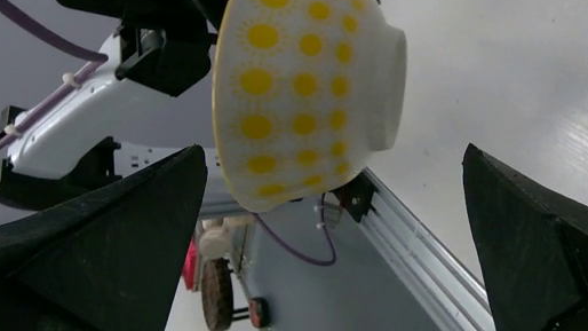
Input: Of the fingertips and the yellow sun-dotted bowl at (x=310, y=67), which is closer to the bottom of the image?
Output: the fingertips
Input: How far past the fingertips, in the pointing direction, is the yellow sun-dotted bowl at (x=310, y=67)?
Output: 2.6 cm
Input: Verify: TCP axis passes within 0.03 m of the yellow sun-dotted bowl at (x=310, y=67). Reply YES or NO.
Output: YES
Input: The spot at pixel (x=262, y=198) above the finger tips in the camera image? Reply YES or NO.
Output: NO
